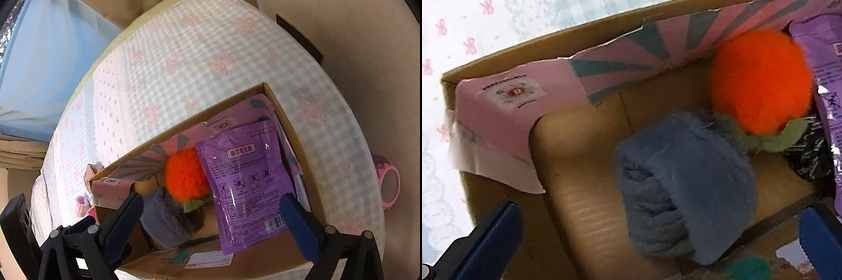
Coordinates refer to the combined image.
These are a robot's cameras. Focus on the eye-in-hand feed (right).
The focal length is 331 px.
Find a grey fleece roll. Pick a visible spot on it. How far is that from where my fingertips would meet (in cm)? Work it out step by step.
Where the fingertips would meet: at (660, 205), depth ~ 13.1 cm
Grey fleece roll: at (688, 185), depth ~ 15.8 cm
Ahead = object depth - fingertip depth = 15.8 - 13.1 = 2.7 cm
Right of the fingertips ~ 1.4 cm
Down from the fingertips ~ -0.3 cm
Straight-line distance = sqrt(ahead**2 + right**2 + down**2) = sqrt(2.7**2 + 1.4**2 + (-0.3)**2) = 3.1 cm
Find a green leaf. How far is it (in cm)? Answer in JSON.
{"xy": [771, 142], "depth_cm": 19.2}
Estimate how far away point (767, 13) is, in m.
0.18
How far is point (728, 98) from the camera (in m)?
0.19
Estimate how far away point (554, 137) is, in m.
0.21
